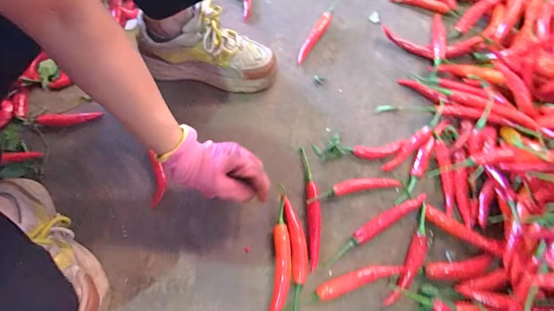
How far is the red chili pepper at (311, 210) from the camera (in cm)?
47.5
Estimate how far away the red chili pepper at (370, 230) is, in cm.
47.1
